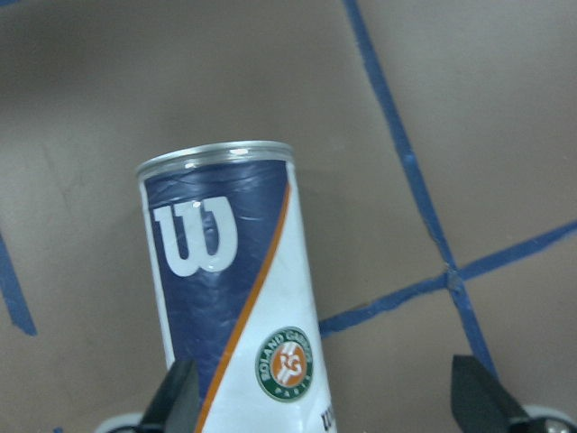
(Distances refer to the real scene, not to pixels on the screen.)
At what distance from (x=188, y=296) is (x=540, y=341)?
0.221 metres

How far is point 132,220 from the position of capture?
0.781 feet

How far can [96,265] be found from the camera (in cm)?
23.5

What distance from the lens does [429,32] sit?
264 millimetres

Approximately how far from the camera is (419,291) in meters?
0.254

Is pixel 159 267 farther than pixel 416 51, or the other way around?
pixel 416 51

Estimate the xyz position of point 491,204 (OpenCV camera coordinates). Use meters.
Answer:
(0.126, -0.008, 0.262)

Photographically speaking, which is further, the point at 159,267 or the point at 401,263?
the point at 401,263

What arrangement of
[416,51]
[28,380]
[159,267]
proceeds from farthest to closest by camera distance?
[416,51] > [28,380] > [159,267]

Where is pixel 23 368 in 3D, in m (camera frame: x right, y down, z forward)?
(-0.145, 0.083, 0.227)

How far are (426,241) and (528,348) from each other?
0.093m

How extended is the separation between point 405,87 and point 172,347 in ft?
0.654

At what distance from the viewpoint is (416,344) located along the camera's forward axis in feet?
0.826

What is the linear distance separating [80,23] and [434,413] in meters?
0.309

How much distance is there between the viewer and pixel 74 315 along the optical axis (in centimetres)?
23.2

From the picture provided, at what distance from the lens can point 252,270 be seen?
0.173 metres

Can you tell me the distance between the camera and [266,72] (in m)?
0.251
